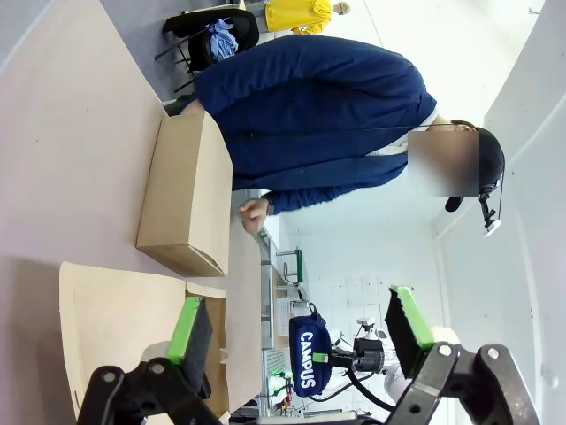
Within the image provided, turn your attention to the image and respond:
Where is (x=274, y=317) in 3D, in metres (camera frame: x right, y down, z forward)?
(-0.056, 0.684, 2.122)

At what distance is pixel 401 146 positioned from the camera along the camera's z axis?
2.565ft

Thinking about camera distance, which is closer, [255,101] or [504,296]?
[255,101]

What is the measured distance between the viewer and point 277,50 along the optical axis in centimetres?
62.9

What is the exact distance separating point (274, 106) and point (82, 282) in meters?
0.614

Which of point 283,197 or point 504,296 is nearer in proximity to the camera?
point 283,197

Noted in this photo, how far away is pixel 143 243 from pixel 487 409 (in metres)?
0.438

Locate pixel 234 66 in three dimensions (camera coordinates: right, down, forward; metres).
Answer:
(-0.106, -0.332, 0.651)

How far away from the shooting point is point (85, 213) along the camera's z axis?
0.322 metres

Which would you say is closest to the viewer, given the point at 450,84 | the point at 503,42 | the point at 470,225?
the point at 503,42

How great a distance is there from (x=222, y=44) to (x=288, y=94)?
148.8cm

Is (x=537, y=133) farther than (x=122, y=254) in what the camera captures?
Yes

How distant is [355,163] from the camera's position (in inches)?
32.27

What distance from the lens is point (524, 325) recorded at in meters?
2.090

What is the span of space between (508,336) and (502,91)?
91.86 inches

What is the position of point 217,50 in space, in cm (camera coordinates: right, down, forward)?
(-42.2, -108.7, 186.8)

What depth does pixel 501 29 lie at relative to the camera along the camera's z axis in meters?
2.057

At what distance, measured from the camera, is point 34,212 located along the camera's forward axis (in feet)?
0.794

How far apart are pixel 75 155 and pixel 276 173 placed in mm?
599

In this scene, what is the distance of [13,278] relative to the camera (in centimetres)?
20.9

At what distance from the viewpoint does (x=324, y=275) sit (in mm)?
3966

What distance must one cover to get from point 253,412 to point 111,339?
7.962 ft

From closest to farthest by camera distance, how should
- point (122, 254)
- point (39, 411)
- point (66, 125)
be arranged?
1. point (39, 411)
2. point (66, 125)
3. point (122, 254)
